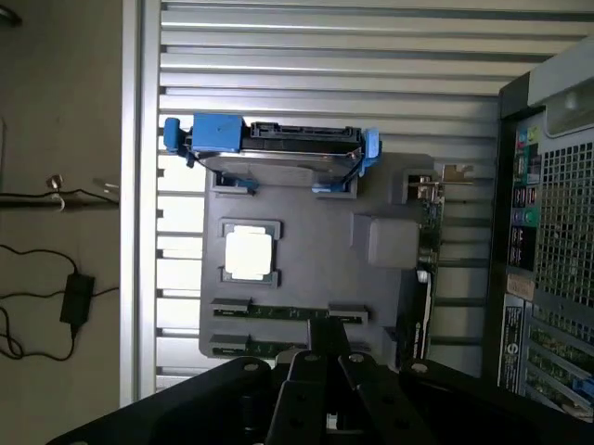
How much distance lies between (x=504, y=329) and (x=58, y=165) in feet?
4.548

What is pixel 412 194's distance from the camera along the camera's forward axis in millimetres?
310

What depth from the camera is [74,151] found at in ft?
4.048

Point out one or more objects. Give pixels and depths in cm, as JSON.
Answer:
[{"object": "blue caddy", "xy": [279, 149], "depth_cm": 20.0}, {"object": "pale square processor chip", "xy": [249, 253], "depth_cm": 33.8}, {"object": "metal bracket", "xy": [431, 193], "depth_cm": 27.3}, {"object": "grey moulded plastic holder", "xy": [316, 251], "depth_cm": 35.0}]

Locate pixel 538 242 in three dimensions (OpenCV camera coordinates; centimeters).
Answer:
(19.7, 1.3, 29.3)

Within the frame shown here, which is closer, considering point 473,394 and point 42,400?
point 473,394

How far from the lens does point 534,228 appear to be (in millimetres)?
300

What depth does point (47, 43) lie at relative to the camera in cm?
122.9

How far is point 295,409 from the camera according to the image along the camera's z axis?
0.261 ft

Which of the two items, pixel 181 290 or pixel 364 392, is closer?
pixel 364 392

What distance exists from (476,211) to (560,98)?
0.120 metres

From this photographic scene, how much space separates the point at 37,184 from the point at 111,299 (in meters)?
0.475

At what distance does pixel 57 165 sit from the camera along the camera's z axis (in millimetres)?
1238

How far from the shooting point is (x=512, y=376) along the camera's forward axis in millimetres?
340

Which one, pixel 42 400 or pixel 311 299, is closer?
pixel 311 299

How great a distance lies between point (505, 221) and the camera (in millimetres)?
333

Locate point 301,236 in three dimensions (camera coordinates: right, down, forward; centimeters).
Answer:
(0.5, 1.0, 35.0)

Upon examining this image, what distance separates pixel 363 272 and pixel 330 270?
3.1 centimetres
